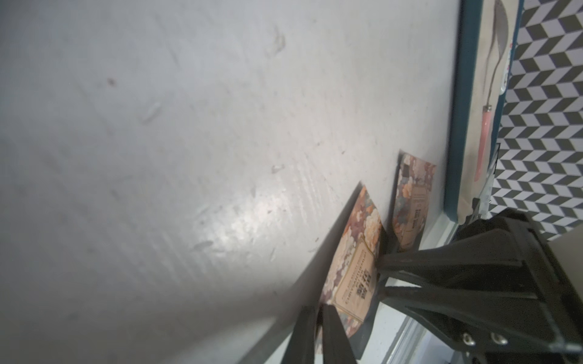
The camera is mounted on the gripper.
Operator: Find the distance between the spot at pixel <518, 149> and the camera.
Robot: 0.480 m
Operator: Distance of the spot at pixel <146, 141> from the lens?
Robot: 0.045 m
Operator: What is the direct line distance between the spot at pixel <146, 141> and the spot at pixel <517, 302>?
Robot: 0.163 m
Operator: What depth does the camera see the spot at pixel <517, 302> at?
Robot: 0.100 m
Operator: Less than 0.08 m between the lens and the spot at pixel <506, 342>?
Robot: no
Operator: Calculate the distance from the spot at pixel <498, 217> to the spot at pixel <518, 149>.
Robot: 0.518 m
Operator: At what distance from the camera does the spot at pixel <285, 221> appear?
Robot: 0.077 m
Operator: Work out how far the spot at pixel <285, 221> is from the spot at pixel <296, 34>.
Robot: 0.060 m
